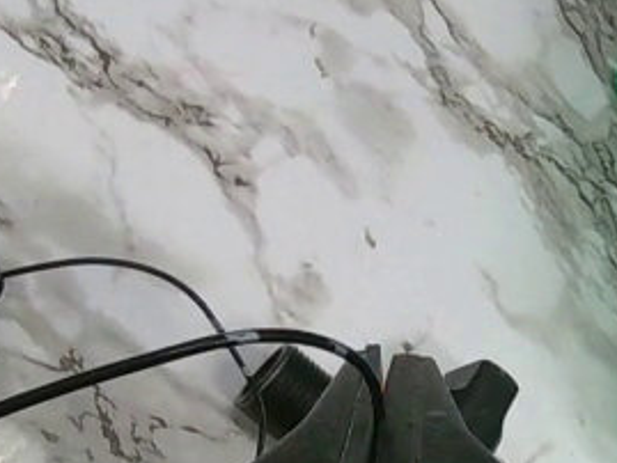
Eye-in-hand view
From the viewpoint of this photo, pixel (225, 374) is 9.1 inches away.
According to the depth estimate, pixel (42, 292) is 8.6 inches from the camera.
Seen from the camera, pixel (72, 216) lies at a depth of 8.9 inches.
